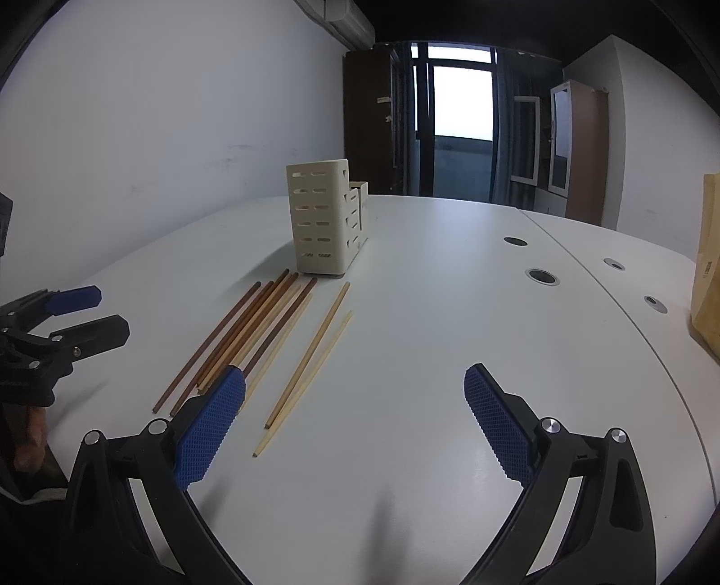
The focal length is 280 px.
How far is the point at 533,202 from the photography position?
7.836 feet

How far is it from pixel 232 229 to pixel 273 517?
0.709 metres

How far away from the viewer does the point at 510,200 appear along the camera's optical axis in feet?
8.641

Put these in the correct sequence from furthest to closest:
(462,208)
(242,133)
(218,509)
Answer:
(242,133)
(462,208)
(218,509)

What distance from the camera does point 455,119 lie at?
2581 millimetres

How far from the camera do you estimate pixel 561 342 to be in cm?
25.0

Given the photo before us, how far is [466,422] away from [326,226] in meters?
0.278

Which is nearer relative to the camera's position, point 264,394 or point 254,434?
point 254,434

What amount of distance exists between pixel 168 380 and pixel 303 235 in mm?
248

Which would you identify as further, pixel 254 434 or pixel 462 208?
pixel 462 208

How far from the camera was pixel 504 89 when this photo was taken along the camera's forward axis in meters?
2.057

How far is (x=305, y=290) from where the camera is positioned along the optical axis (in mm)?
362

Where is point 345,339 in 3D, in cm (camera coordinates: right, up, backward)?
(-1.5, -4.2, -27.5)

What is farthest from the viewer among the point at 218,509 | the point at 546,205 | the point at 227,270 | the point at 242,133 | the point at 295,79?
the point at 546,205

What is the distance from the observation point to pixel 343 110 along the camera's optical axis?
6.593 feet

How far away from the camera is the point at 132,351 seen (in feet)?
0.831

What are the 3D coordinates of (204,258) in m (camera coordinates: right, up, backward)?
(-0.320, 0.079, -0.503)

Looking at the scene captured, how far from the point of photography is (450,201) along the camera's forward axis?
864mm

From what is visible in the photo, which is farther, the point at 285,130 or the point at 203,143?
the point at 285,130

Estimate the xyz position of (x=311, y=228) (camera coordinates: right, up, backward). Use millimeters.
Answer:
(-64, 90, -354)

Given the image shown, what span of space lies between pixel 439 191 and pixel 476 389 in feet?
11.161

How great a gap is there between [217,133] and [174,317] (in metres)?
0.986

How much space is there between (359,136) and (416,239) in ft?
6.616
